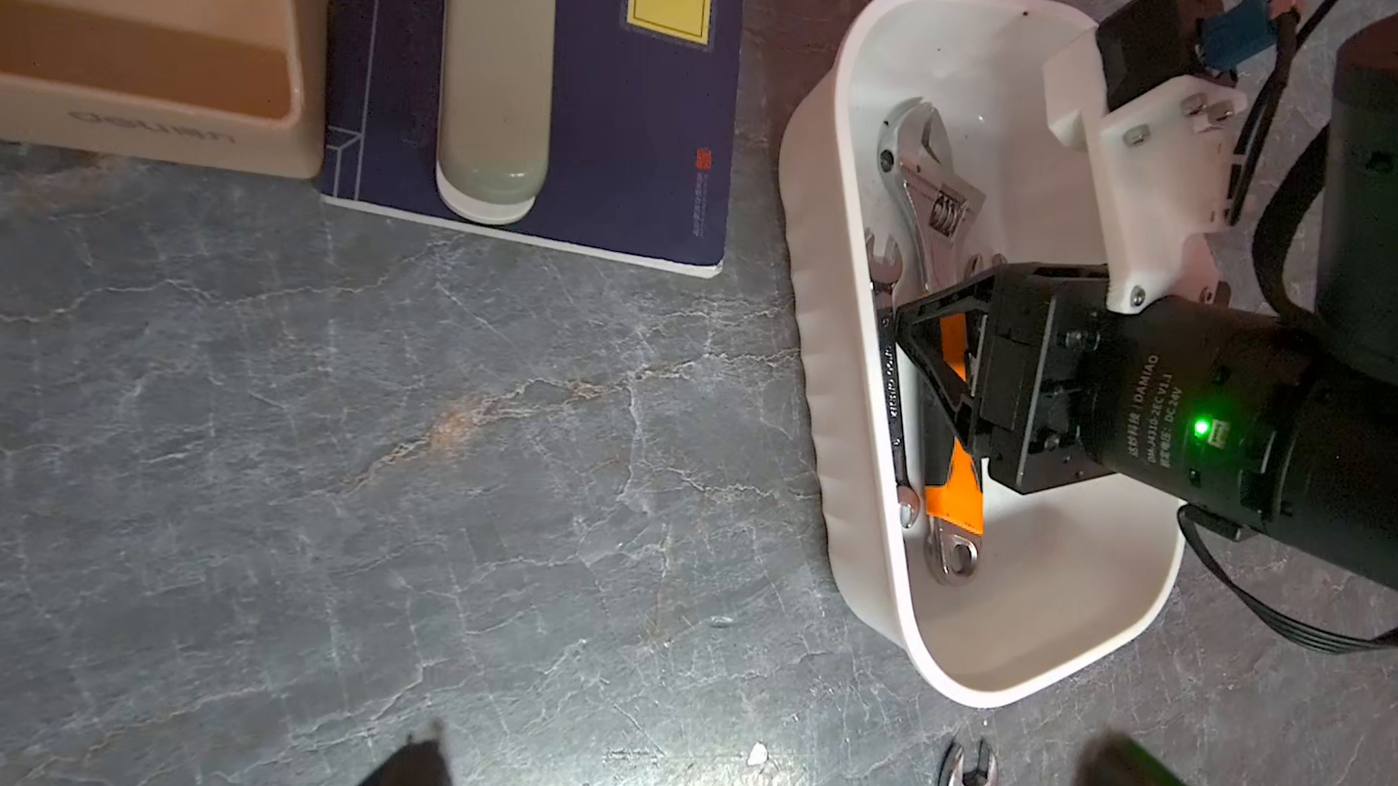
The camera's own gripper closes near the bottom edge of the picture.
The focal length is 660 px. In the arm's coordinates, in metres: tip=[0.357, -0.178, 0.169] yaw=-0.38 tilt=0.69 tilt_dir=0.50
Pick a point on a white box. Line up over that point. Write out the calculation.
White box: pixel (827, 425)
Where the gripper would land: (558, 567)
Error right in the image ≈ 0.098 m
Error up in the image ≈ 0.048 m
Image right, in the arm's axes = (cos(yaw), sin(yaw)) = (cos(-0.38), sin(-0.38)) = (0.929, -0.371)
Image up, in the arm's axes = (-sin(yaw), cos(yaw)) = (0.371, 0.929)
Move = error right × image right + error up × image up = 0.098 × (0.929, -0.371) + 0.048 × (0.371, 0.929) = (0.109, 0.008) m
New position = tip + move = (0.357, -0.178) + (0.109, 0.008) = (0.466, -0.170) m
Length of the move = √(0.109² + 0.008²) = 0.109 m
Lined up already (within 0.02 m)? 0.109 ≥ 0.02, so no
